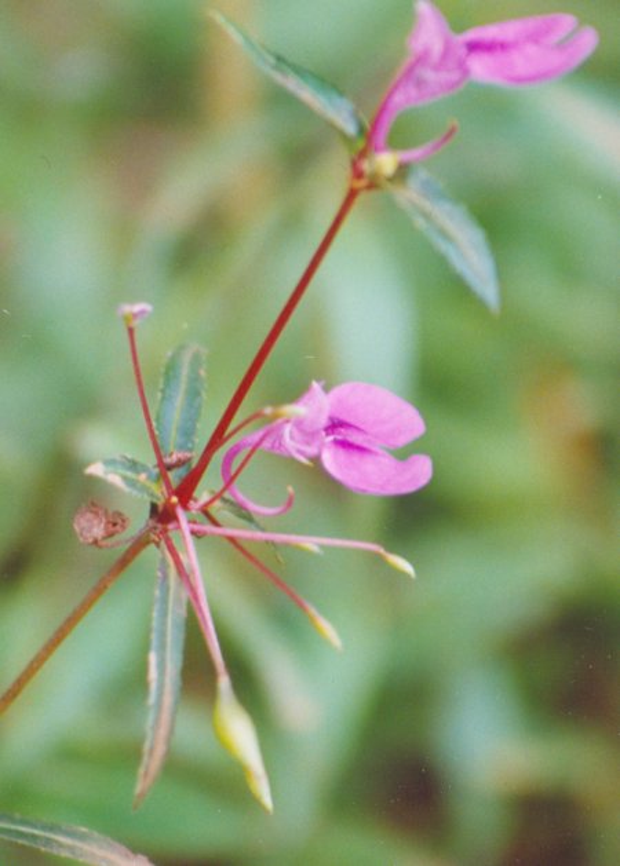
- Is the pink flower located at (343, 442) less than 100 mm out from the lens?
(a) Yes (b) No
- (b) No
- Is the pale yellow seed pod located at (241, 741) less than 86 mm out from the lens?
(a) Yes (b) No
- (b) No
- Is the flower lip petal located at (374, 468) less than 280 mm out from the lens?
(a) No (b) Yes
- (b) Yes
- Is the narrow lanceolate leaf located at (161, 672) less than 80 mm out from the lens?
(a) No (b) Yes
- (a) No
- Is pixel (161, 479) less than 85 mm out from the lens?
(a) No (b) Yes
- (a) No
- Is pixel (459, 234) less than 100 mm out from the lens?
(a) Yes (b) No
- (b) No
